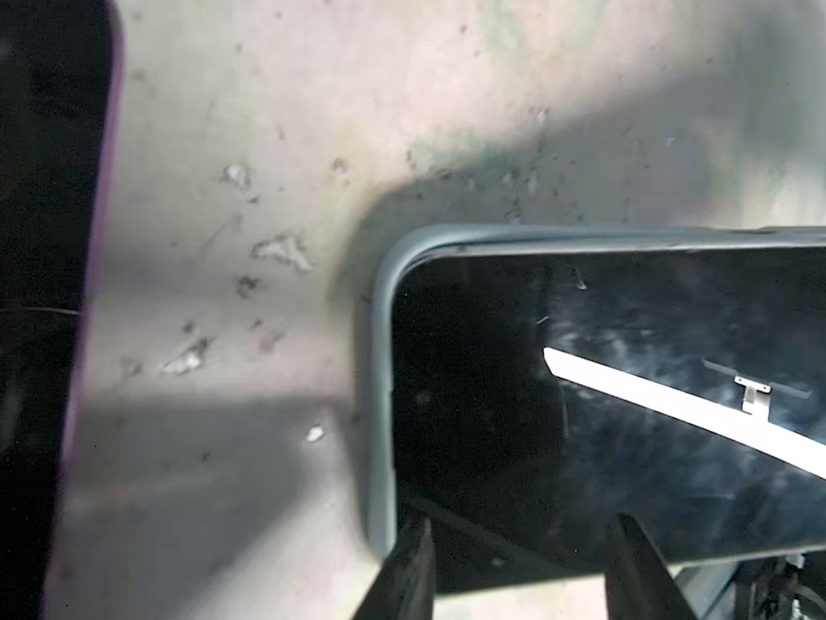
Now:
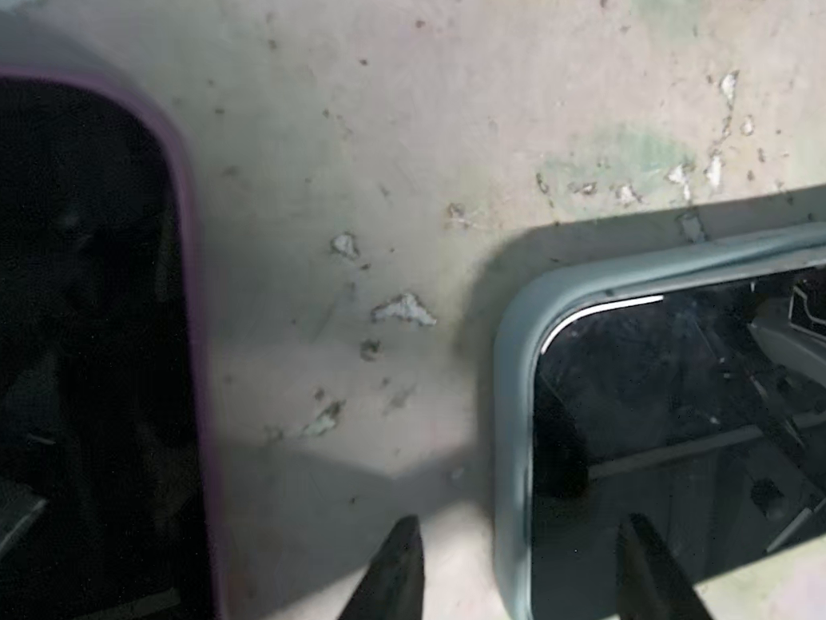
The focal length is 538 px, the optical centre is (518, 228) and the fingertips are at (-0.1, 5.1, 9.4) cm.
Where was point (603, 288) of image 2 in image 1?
[476, 237]
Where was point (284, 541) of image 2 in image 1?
[121, 505]
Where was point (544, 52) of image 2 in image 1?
[419, 52]
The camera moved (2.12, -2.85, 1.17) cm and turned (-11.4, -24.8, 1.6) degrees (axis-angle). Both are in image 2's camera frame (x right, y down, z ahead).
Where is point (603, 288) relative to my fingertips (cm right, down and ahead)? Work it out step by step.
In image 1: (476, 237)
Lens distortion: small
With the camera's turn undone = (476, 237) rotated by (11.4, 24.8, -1.6) degrees = (718, 122)
Disparity in y = 122 − 288 = -166 px
Pixels from centre = 122 − 228 = -106 px
Depth = (focal length × move down − pixels from centre × move ahead) / disparity = (538 × (-2.85) − (-106) × 1.17) / (-166) = (-1533.3 − (-124.02)) / (-166) = -1409.28 / (-166) = 8.5 cm
Right of the camera = (x − centre x) × depth / focal length = (603 − 518) × 8.5 / 538 = 1.3 cm
Down from the camera = (y − centre y) × depth / focal length = (288 − 228) × 8.5 / 538 = 0.9 cm
From the fingertips = (right, down, depth) − fingertips = (1.3, 0.9, 8.5) − (-0.1, 5.1, 9.4) = (1.4, -4.2, -0.9) cm
Would closing now pinch that exact spot? no
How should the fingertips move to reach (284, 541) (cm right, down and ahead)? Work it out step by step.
In image 1: (121, 505)
Lens distortion: small
With the camera's turn undone = (121, 505) rotated by (11.4, 24.8, -1.6) degrees = (426, 351)
Disparity in y = 351 − 541 = -190 px
Pixels from centre = 351 − 228 = 123 px
Depth = (focal length × move down − pixels from centre × move ahead) / disparity = (538 × (-2.85) − 123 × 1.17) / (-190) = (-1533.3 − 143.91) / (-190) = -1677.21 / (-190) = 8.8 cm
Right of the camera ≈ -3.8 cm
Down from the camera ≈ 4.7 cm
From the fingertips = (right, down, depth) − fingertips = (-3.8, 4.7, 8.8) − (-0.1, 5.1, 9.4) = (-3.7, -0.4, -0.6) cm
Would closing now pinch that exact spot? maybe
